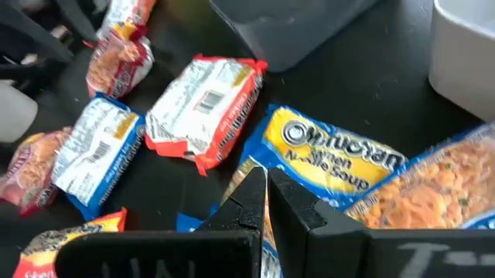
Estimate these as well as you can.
what's the side-to-side gap from the fingers to the blue-and-yellow packet at (340, 155)
Give it in centimetres.
Answer: right by 6.0 cm
If the end effector travels 20 cm straight along where it's pointed, does it stop short of the blue-and-yellow packet at (340, 155)? (yes/no)
Answer: no
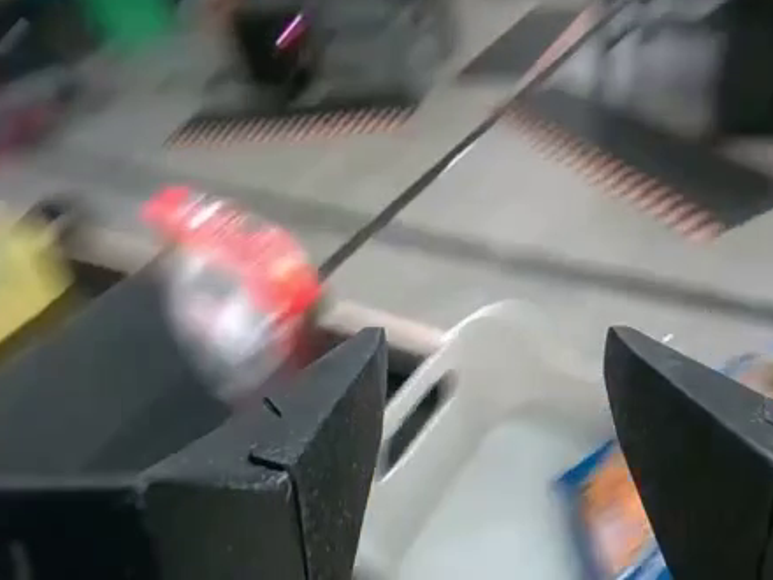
what's the side-to-side gap from the fingers to the blue-and-yellow packet at (610, 510)
Give it in centimetres.
Answer: right by 5.8 cm
If the end effector travels 24 cm straight along where it's pointed, does it stop short of the blue-and-yellow packet at (610, 510)? (yes/no)
Answer: no
